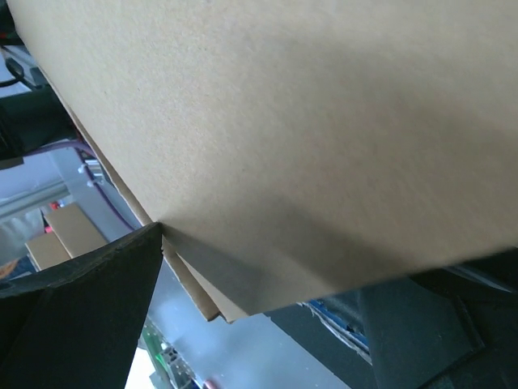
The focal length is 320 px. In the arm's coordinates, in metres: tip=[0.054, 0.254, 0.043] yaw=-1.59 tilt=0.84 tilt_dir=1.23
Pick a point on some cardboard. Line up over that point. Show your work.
Cardboard: pixel (316, 147)
Where the gripper would land: (253, 232)
Gap right in the picture ≈ 0.050 m
Gap up in the picture ≈ 0.073 m
Picture right, in the arm's axes = (cos(yaw), sin(yaw)) = (cos(-1.59), sin(-1.59)) = (-0.019, -1.000)
Picture up, in the arm's axes = (-sin(yaw), cos(yaw)) = (1.000, -0.019)
Move = gap right × picture right + gap up × picture up = 0.050 × (-0.019, -1.000) + 0.073 × (1.000, -0.019) = (0.072, -0.051) m
New position = tip + move = (0.054, 0.254) + (0.072, -0.051) = (0.126, 0.203) m
Distance to move = √(0.072² + (-0.051)²) = 0.088 m
Lined up before moving (within 0.02 m)? 0.088 ≥ 0.02, so no
